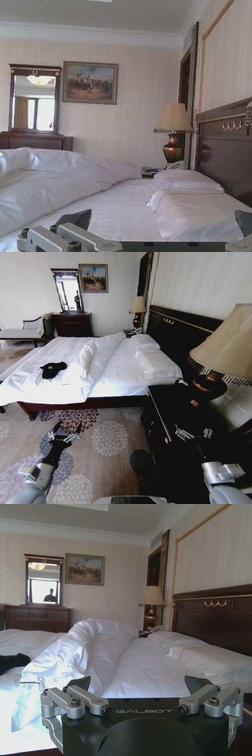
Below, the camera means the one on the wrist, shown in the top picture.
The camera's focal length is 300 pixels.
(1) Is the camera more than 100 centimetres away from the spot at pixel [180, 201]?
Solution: Yes.
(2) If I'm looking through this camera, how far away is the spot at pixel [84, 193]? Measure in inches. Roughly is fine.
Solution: Maybe 69 inches.
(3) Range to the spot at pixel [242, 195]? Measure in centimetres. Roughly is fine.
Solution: I'd say 158 centimetres.
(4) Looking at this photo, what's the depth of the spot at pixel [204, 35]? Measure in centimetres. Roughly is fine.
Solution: Around 295 centimetres.
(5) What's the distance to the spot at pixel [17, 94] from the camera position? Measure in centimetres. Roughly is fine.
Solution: The spot at pixel [17, 94] sits about 454 centimetres away.
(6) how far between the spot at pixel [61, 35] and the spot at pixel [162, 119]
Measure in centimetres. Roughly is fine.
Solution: It comes to 231 centimetres.
